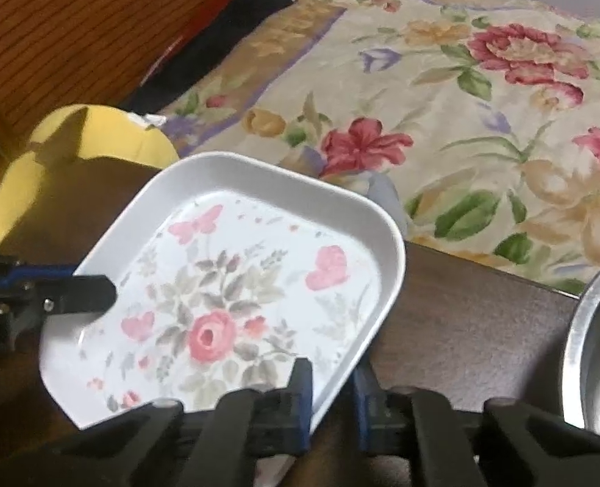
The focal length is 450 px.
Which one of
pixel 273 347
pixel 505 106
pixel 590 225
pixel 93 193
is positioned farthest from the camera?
pixel 505 106

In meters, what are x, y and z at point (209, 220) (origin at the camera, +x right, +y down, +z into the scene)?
(-0.043, -0.011, 0.210)

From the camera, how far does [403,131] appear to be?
2.261ft

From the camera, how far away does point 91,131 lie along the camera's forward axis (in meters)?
0.507

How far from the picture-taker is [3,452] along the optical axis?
19.4 cm

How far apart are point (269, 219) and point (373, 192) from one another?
1.361 ft

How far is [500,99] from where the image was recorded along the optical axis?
69.5cm

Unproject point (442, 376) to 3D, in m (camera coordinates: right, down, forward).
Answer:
(0.059, 0.056, 0.178)

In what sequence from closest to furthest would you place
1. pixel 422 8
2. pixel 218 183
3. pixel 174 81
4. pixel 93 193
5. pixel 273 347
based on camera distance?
1. pixel 273 347
2. pixel 218 183
3. pixel 93 193
4. pixel 174 81
5. pixel 422 8

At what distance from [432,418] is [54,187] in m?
0.356

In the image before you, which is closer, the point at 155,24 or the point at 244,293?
the point at 244,293

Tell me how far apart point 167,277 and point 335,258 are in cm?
7.6

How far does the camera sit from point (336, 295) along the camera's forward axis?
17.6 cm

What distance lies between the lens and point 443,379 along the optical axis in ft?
0.581

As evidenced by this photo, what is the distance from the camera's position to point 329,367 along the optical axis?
15.9 centimetres

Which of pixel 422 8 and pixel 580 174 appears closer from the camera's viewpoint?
pixel 580 174

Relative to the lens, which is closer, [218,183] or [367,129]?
[218,183]

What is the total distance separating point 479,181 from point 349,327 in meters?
0.490

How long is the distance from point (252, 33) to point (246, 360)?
3.083 ft

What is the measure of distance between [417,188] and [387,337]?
45.5 centimetres

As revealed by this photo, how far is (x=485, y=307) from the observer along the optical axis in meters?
0.193

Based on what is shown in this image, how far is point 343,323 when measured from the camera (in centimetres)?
16.9

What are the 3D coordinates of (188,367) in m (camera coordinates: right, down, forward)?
(-0.046, 0.049, 0.174)
